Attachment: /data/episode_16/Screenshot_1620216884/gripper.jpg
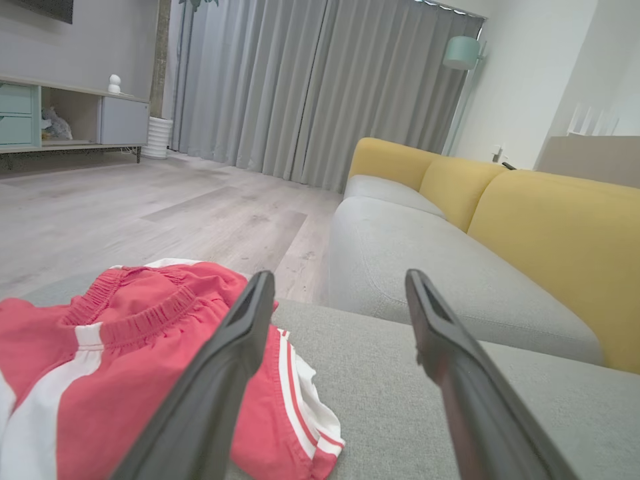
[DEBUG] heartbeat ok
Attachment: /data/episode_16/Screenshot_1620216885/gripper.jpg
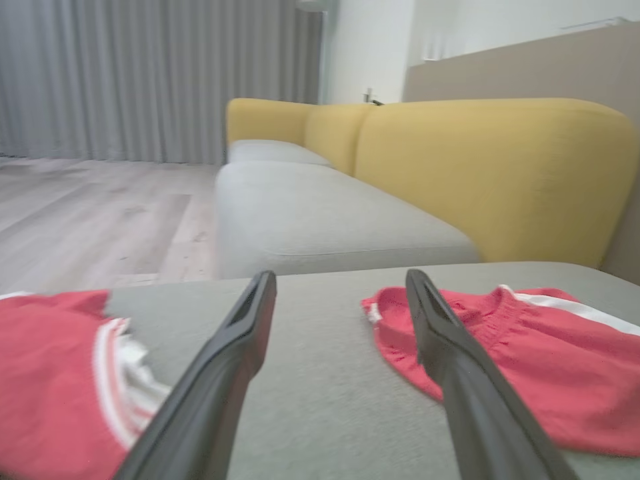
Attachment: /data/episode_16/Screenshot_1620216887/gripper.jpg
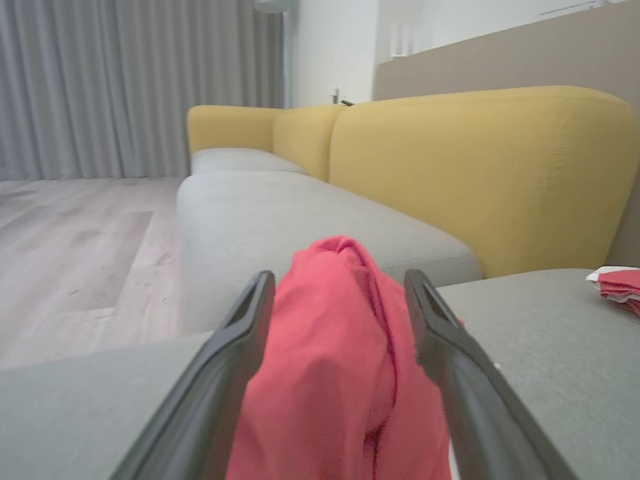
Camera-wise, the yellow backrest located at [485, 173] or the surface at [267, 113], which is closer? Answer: The yellow backrest located at [485, 173]
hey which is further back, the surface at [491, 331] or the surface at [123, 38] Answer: The surface at [123, 38]
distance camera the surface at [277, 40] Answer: 3.28m
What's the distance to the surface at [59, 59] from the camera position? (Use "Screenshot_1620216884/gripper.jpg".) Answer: 2.18m
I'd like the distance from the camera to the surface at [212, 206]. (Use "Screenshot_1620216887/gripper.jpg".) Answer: 0.86m
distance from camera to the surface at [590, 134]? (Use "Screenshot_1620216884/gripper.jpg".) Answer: 1.57m
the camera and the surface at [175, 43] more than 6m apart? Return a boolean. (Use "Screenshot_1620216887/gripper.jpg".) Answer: False
